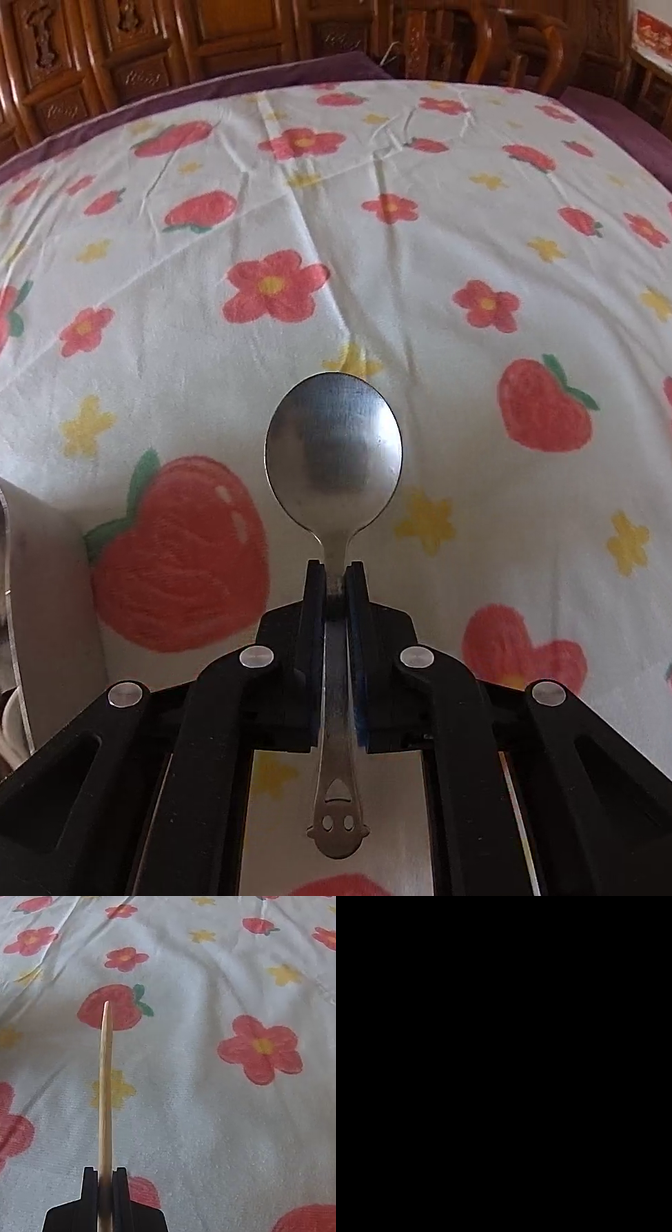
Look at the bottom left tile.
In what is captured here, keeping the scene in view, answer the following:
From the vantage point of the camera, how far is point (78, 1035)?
22.4 cm

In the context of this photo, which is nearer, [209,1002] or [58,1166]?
[58,1166]

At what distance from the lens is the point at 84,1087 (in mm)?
197

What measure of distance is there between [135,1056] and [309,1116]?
0.365 ft

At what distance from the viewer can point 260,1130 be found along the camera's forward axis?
17.9 centimetres

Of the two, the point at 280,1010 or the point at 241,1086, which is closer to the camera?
the point at 241,1086

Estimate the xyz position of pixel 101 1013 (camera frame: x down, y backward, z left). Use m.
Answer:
(-0.036, -0.236, 0.046)

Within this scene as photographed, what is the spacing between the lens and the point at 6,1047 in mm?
219

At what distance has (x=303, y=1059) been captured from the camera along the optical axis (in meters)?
0.209

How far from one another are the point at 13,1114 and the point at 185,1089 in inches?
4.03

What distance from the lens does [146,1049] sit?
0.214 meters

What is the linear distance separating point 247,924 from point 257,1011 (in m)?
0.131

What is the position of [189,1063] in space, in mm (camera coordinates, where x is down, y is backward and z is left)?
(-1, -207, -13)

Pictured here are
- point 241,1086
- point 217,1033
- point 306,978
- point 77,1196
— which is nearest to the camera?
point 77,1196

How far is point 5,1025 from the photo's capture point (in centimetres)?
23.3

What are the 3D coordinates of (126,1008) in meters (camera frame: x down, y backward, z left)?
(-0.040, -0.239, 0.029)

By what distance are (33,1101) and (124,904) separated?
257 mm

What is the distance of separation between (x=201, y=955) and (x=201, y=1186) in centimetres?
19.3

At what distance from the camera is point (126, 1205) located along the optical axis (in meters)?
0.095

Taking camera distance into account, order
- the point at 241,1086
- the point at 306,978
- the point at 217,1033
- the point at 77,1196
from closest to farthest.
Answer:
the point at 77,1196, the point at 241,1086, the point at 217,1033, the point at 306,978

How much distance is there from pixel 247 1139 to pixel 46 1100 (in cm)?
11.7

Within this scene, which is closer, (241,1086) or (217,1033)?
(241,1086)

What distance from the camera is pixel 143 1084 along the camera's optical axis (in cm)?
19.8
